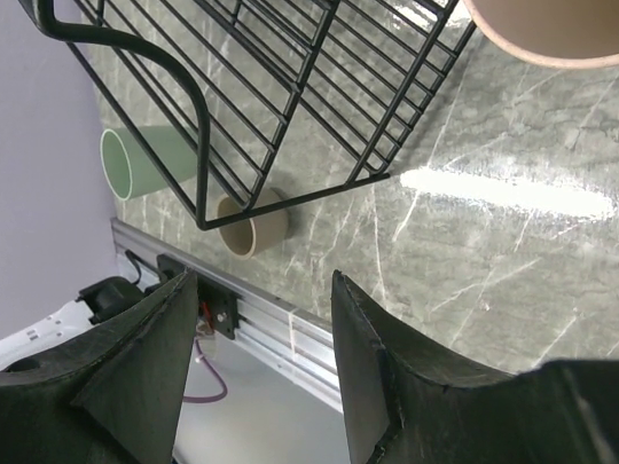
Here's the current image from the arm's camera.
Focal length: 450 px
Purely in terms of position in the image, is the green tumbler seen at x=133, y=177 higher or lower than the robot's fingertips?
In the image, the green tumbler seen at x=133, y=177 appears higher than the robot's fingertips.
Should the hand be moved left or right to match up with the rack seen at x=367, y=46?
Right for the rack seen at x=367, y=46.
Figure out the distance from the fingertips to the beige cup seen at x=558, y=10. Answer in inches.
My estimate: 6.1in.
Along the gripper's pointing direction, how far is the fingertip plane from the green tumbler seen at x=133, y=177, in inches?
9.9in forward.
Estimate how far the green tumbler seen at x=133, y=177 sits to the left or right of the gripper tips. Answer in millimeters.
My estimate is 144mm left.
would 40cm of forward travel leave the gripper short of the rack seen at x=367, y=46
Nope.
